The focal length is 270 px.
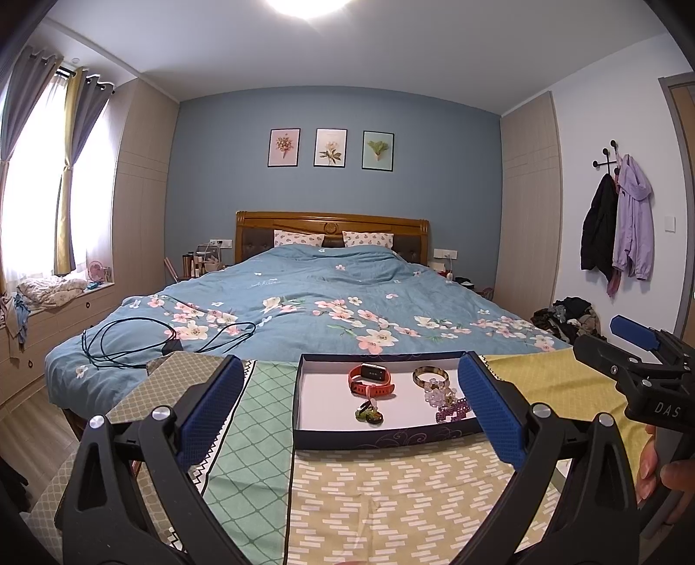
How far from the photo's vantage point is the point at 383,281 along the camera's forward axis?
1.69m

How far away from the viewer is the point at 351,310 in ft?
3.14

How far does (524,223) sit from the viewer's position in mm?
2091

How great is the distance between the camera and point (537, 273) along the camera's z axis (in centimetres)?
192.9

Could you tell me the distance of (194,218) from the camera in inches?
93.71

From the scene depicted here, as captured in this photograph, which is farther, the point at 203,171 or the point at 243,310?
the point at 203,171

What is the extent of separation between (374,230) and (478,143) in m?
1.52

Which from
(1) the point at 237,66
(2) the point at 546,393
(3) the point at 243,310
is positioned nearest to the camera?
(2) the point at 546,393

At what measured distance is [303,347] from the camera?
63.0 centimetres

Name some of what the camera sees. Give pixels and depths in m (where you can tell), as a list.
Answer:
- red smartwatch (369, 379)
- purple bead bracelet (453, 410)
- black cable (130, 343)
- blue flowered quilt (329, 304): 0.946 m
- gold bangle (429, 376)
- patterned cloth (391, 496): 0.192 m

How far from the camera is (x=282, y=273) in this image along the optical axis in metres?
1.58

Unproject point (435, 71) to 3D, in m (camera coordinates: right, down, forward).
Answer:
(0.749, -1.834, 1.741)

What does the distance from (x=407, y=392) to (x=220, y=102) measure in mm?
3106

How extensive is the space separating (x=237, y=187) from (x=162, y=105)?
4.473ft

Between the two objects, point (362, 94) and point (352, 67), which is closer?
point (352, 67)

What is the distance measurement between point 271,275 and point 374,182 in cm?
142.4

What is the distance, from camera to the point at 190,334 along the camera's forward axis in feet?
2.35

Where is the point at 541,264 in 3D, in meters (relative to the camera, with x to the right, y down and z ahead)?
(1.640, -0.131, 1.873)
